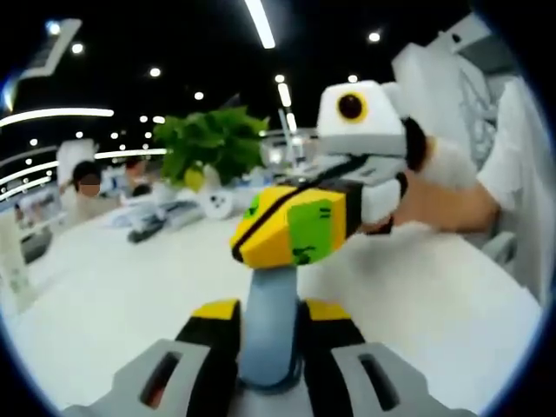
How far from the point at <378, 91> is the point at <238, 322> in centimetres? About 19.0 centimeters apart.
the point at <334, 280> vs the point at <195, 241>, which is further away The point at <195, 241> is further.
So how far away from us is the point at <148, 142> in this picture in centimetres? That's 402.3 centimeters.
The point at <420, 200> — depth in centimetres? 17.3 centimeters, roughly.
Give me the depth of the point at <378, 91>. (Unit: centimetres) Close to 10.5 centimeters.
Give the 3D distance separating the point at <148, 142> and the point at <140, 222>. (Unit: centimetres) ~547.3 centimeters
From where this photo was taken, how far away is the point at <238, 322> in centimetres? 9.2 centimeters.
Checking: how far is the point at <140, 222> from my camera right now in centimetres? Approximately 28.2 centimeters.
